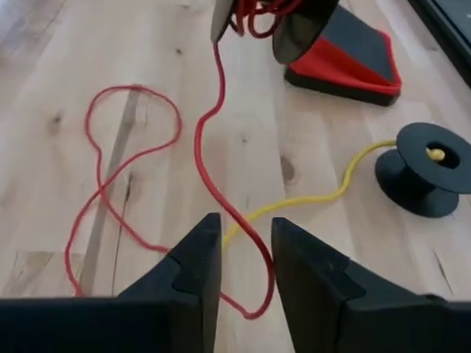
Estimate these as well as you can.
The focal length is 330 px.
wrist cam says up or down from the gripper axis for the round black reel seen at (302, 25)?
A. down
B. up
B. up
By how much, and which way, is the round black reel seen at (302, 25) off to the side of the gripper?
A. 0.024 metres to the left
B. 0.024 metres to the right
B. 0.024 metres to the right
